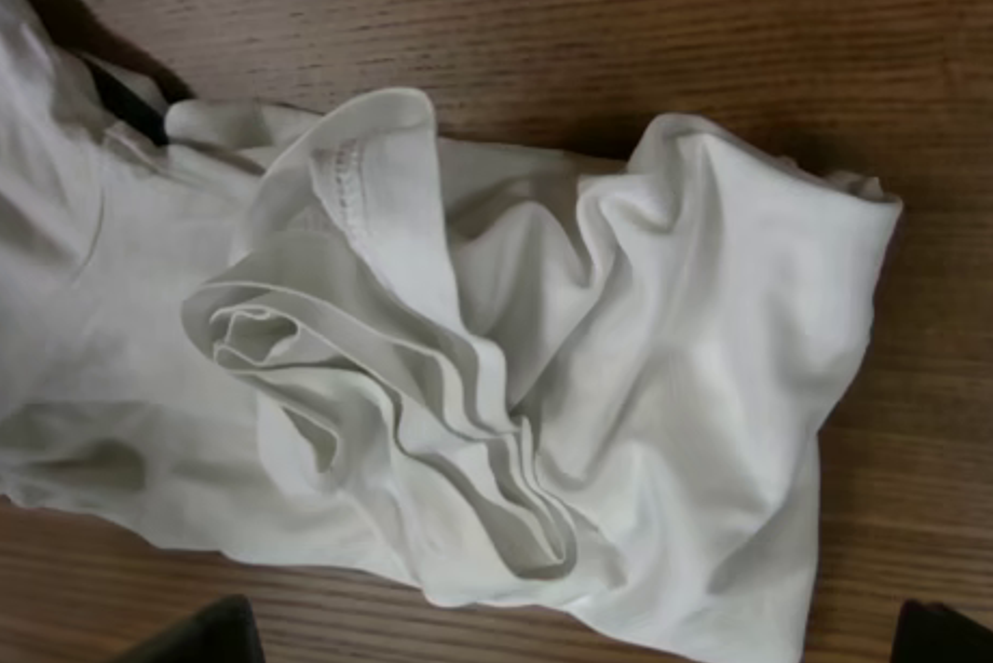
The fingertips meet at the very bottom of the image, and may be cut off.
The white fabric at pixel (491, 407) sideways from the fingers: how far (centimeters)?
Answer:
left 2.7
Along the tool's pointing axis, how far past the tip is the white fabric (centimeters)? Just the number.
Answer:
9.1
